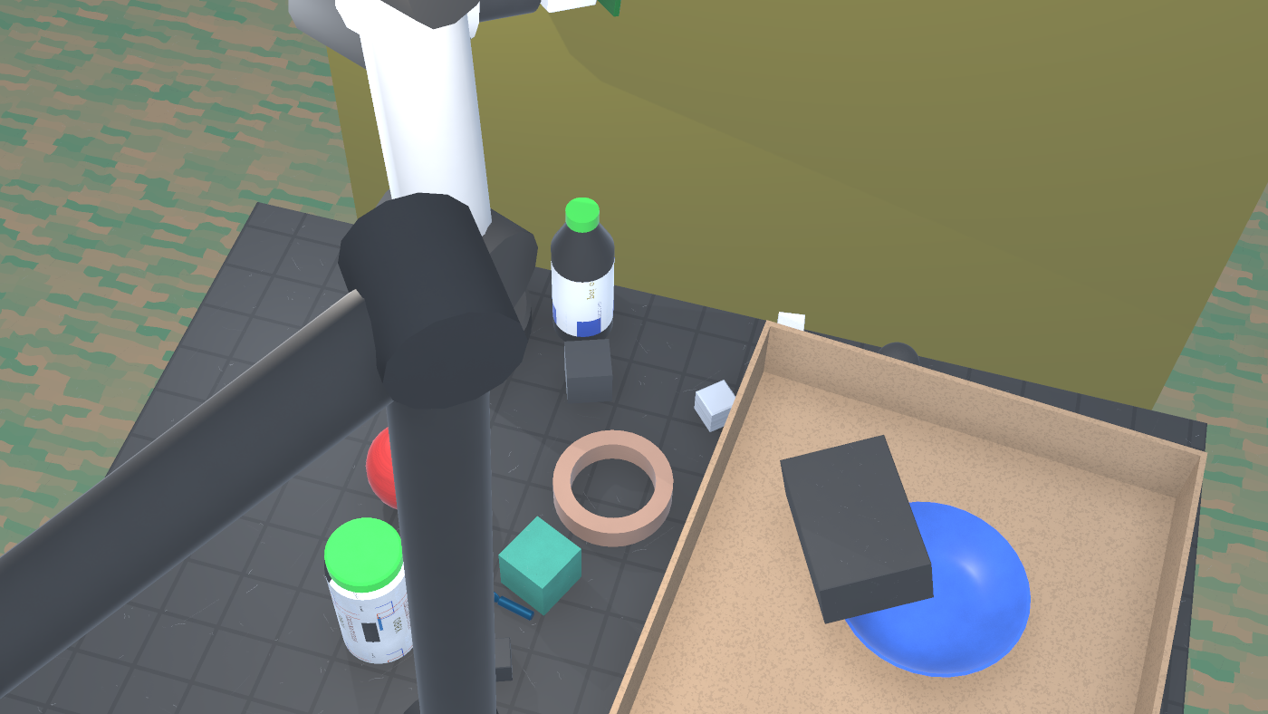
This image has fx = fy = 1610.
How far apart are the bowl at 961,603 and the bottle at 582,274 in real space, point to point?
A) 0.20 m
B) 0.29 m
C) 0.44 m
C
longest dimension the box at 857,529
A) 0.09 m
B) 0.15 m
B
Could you tell me whether the bottle would fit into a gap 0.14 m wide?
A) No
B) Yes
B
